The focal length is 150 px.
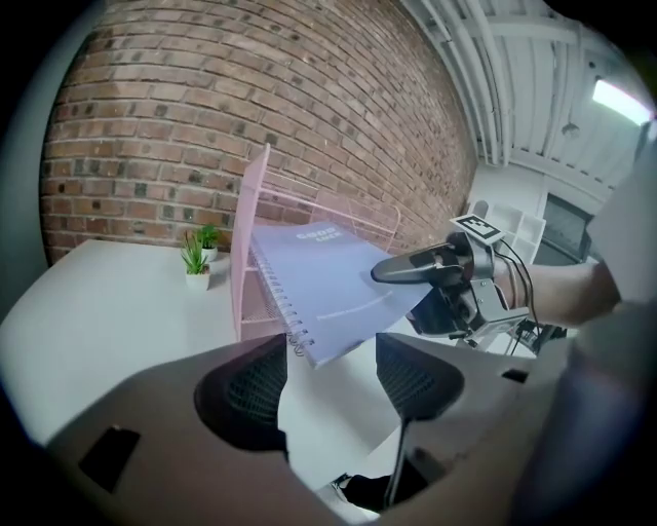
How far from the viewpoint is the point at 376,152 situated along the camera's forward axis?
633 mm

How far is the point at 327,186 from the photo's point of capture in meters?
0.593

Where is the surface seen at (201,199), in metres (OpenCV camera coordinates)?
(-0.390, -0.184, 0.372)

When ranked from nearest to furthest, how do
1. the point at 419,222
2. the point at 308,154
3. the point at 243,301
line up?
the point at 243,301 < the point at 308,154 < the point at 419,222

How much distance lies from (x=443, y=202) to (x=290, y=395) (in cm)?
181.2

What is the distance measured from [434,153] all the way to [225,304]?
4.794 feet

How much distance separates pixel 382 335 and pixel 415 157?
110.6 centimetres

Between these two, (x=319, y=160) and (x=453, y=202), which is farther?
(x=453, y=202)

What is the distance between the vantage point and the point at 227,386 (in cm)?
4.0

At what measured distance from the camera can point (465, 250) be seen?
0.490 ft

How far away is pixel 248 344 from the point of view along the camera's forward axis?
69mm

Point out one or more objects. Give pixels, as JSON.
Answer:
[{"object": "notebook", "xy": [329, 283]}]

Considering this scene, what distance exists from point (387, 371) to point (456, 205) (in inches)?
89.18

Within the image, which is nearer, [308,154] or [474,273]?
[474,273]

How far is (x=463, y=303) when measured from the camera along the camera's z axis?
0.136m

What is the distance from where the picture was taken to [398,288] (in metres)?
0.169

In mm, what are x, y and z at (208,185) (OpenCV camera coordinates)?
(-364, -225, 367)

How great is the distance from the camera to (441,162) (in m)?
0.989
